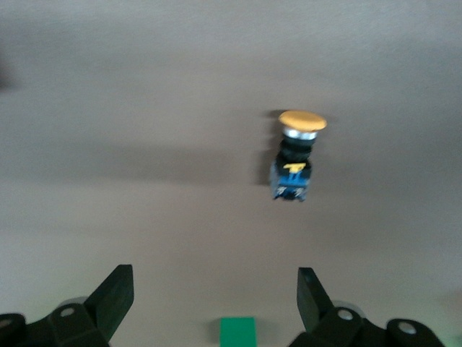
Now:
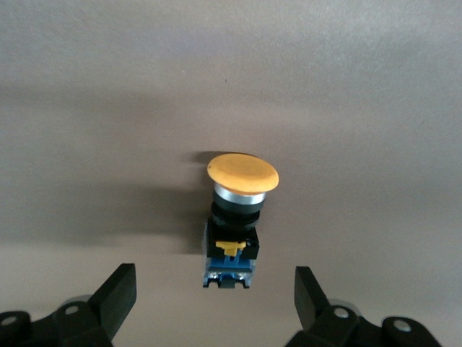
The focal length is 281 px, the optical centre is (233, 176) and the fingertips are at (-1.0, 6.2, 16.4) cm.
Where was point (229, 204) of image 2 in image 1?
[292, 140]
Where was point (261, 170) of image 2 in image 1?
[315, 118]
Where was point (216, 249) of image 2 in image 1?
[283, 170]
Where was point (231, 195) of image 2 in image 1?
[294, 133]
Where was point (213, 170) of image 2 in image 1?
[282, 118]
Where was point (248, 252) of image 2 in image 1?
[305, 173]
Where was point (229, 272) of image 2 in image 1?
[291, 189]
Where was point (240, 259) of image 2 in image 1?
[299, 178]
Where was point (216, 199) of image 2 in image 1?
[284, 138]
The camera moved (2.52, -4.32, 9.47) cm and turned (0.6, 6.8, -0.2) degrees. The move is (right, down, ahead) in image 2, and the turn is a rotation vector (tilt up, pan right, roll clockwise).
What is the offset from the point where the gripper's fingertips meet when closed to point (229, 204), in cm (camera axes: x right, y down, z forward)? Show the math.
Same point in image 1: (292, 140)
Lens distortion: small
Corrected for the turn = (292, 140) rotated by (-0.6, -6.8, 0.2) degrees = (258, 144)
Shift in y = 144 - 204 = -60 px
Pixels from centre = 144 - 176 = -32 px
Depth = (focal length * move down - pixels from centre * move ahead) / shift = (281 * (-4.32) - (-32) * 9.47) / (-60) = (-1213.92 - (-303.04)) / (-60) = -910.88 / (-60) = 15.2 cm
Right of the camera = (x - centre x) * depth / focal length = (229 - 233) * 15.2 / 281 = -0.2 cm
Down from the camera = (y - centre y) * depth / focal length = (204 - 176) * 15.2 / 281 = 1.5 cm
From the fingertips = (right, down, depth) - fingertips = (-0.2, 1.5, 15.2) - (-1.0, 6.2, 16.4) = (0.8, -4.7, -1.2) cm
Between the fingers? no
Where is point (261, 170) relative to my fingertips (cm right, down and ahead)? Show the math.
Same point in image 1: (315, 118)
Lens distortion: small
Corrected for the turn = (315, 118) rotated by (-0.6, -6.8, 0.2) degrees = (280, 123)
Shift in y = 123 - 170 = -47 px
Pixels from centre = 123 - 176 = -53 px
Depth = (focal length * move down - pixels from centre * move ahead) / shift = (281 * (-4.32) - (-53) * 9.47) / (-47) = (-1213.92 - (-501.91)) / (-47) = -712.01 / (-47) = 15.1 cm
Right of the camera = (x - centre x) * depth / focal length = (261 - 233) * 15.1 / 281 = 1.5 cm
Down from the camera = (y - centre y) * depth / focal length = (170 - 176) * 15.1 / 281 = -0.3 cm
From the fingertips = (right, down, depth) - fingertips = (1.5, -0.3, 15.1) - (-1.0, 6.2, 16.4) = (2.5, -6.5, -1.3) cm
Between the fingers? no
